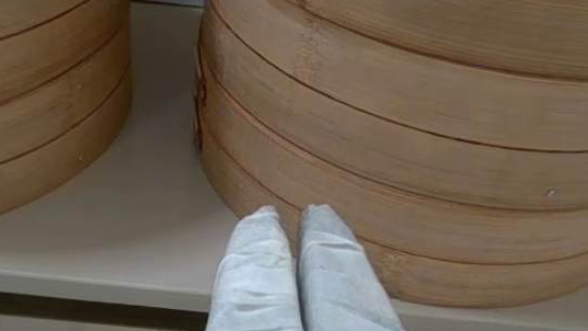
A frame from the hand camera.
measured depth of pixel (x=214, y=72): 338 mm
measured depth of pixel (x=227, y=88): 329 mm
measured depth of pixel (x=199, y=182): 383 mm
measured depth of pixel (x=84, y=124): 370 mm
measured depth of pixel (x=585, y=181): 283 mm
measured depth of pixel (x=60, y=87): 344 mm
